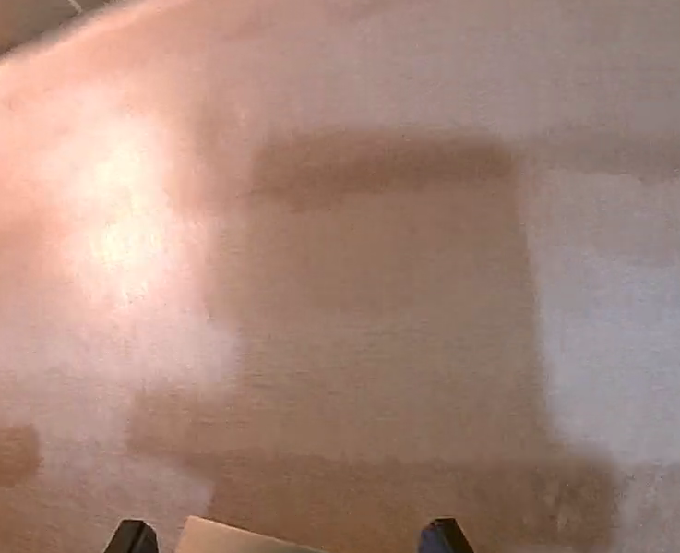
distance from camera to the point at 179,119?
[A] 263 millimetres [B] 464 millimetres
A
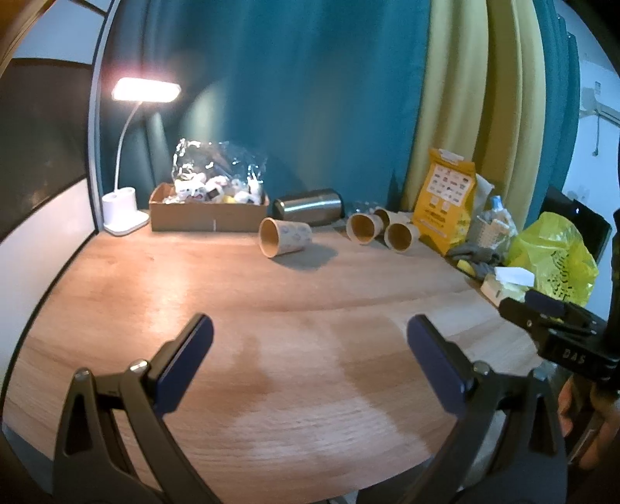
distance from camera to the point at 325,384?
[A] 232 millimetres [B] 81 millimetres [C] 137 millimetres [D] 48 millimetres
A
